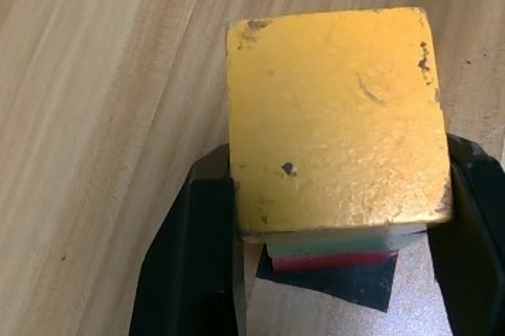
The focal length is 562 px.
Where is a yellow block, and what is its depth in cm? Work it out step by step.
Pixel: (338, 121)
Opposite edges: (230, 142), (445, 124)
Span in the image = √((445 − 230)² + (142 − 124)²) = 216 px
Physical span ≈ 4.1 cm
Distance from the camera = focal length × physical span ÷ span in the image = 562 × 4.1 ÷ 216 = 10.7 cm
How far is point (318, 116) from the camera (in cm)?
10.7
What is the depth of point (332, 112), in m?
0.107
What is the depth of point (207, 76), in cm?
23.6
